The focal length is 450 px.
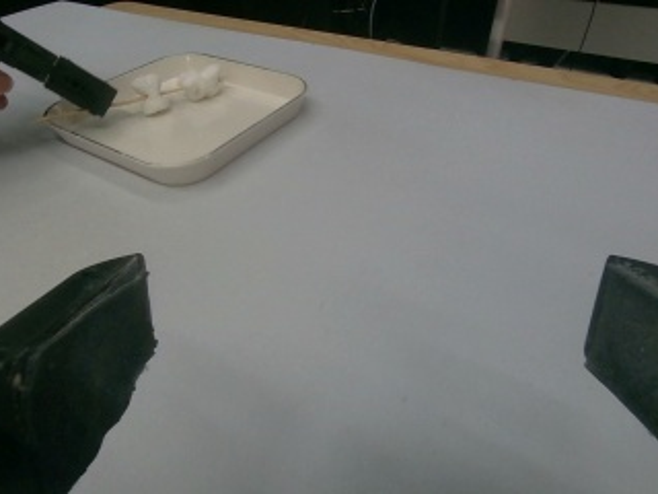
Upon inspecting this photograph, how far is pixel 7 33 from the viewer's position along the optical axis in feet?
0.848

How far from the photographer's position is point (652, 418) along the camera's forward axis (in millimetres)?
75

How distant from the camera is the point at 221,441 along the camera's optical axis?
0.531 ft

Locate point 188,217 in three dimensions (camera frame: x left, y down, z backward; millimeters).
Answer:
(81, -17, -255)

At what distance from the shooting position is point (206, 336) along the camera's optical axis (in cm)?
19.6

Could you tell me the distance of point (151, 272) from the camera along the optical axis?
22.4 cm

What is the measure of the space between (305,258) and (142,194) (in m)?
0.116

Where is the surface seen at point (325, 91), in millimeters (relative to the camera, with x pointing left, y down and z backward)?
(3, -131, -378)

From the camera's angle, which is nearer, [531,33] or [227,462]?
[227,462]

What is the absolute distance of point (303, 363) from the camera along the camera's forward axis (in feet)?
0.610

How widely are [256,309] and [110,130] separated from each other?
0.213 metres

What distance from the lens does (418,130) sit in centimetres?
32.5

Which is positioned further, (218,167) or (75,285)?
(218,167)

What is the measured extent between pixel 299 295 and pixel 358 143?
0.145m

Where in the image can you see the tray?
(227,138)

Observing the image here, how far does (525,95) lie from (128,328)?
37.5 centimetres

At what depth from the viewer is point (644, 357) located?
0.249 ft

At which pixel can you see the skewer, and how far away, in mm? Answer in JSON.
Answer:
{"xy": [128, 99], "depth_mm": 363}

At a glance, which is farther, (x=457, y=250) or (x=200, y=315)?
(x=457, y=250)
